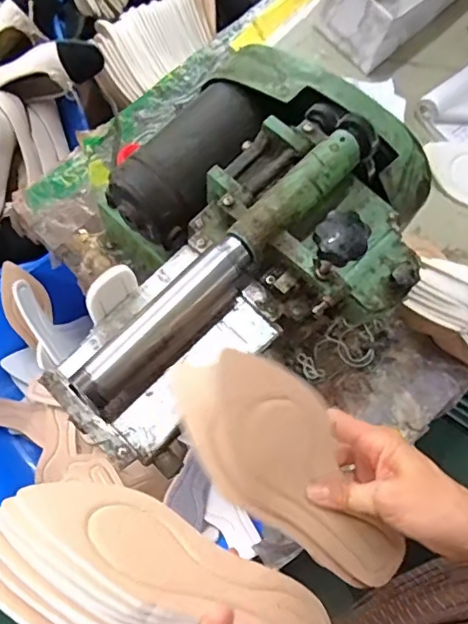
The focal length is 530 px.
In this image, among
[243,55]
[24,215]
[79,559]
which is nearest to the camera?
[79,559]

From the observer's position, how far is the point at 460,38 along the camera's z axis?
922mm

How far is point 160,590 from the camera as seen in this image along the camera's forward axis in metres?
0.274

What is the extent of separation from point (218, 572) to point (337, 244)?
23.5 cm

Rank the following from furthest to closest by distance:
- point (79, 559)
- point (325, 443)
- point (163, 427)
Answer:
point (163, 427)
point (325, 443)
point (79, 559)

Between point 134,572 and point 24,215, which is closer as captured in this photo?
point 134,572

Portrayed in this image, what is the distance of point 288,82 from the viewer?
22.44 inches

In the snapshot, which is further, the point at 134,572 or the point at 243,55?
the point at 243,55

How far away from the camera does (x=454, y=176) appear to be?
2.692ft

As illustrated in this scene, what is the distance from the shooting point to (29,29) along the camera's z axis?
3.124 feet

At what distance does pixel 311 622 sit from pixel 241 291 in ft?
0.905

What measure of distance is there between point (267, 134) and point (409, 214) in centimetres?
15.9

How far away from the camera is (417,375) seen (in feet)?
2.303

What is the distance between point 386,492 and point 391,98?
673 mm

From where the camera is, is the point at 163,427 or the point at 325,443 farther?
the point at 163,427

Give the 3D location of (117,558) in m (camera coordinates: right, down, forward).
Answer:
(-0.068, 0.145, 0.278)

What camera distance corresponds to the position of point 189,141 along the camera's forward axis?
1.859 ft

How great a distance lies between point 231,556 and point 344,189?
349mm

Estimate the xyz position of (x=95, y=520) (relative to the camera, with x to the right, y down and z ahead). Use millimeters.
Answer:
(-85, 129, 296)

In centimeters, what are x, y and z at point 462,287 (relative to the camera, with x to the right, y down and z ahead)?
(25.9, -1.7, 66.4)

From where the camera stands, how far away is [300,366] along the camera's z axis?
0.677 metres

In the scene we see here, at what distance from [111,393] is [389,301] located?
0.847ft

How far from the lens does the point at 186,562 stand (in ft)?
0.998
